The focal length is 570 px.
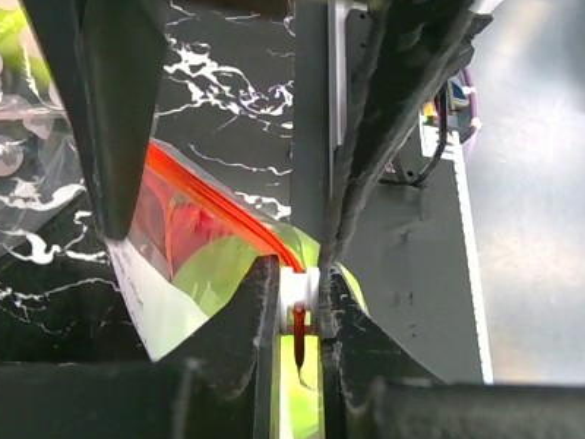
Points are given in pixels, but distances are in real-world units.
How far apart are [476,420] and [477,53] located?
65.4cm

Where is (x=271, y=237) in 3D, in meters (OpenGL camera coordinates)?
(-0.006, -0.005, -0.153)

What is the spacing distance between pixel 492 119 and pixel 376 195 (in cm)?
18.0

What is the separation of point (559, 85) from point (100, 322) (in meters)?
0.553

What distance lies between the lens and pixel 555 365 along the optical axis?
0.480 meters

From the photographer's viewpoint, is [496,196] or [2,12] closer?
[2,12]

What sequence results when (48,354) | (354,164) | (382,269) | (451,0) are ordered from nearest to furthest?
(451,0) < (354,164) < (48,354) < (382,269)

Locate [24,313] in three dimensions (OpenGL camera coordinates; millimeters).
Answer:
(-176, -62, -380)

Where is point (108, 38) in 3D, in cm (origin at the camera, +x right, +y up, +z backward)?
(-4.3, 4.2, -13.2)

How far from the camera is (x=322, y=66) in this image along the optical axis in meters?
0.556

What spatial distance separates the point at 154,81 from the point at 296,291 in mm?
74

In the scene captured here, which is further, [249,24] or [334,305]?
[249,24]

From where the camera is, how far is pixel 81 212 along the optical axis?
420 millimetres

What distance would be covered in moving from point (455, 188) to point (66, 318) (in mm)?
348

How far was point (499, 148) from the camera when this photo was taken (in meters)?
0.571

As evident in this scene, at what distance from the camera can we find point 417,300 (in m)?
0.466

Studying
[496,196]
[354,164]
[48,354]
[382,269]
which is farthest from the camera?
[496,196]

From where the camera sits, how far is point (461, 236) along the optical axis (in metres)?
0.506

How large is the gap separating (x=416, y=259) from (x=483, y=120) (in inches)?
7.55

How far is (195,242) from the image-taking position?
7.36 inches

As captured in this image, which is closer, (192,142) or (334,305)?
(334,305)

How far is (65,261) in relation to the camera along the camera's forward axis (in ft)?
1.318

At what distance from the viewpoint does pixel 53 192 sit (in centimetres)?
42.0
